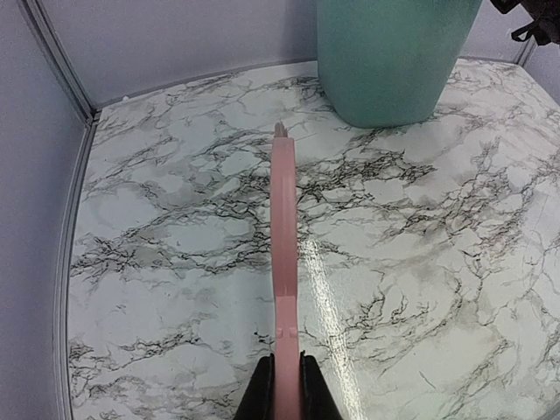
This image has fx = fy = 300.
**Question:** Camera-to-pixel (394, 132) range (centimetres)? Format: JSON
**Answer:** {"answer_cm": 43.8}

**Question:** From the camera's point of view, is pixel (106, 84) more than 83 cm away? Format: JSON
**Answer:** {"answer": false}

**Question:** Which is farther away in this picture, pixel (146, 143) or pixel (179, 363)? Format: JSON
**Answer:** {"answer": "pixel (146, 143)"}

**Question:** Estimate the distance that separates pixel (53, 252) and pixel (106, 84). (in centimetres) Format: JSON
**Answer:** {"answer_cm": 35.7}

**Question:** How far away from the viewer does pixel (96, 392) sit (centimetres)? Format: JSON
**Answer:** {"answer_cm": 25.4}

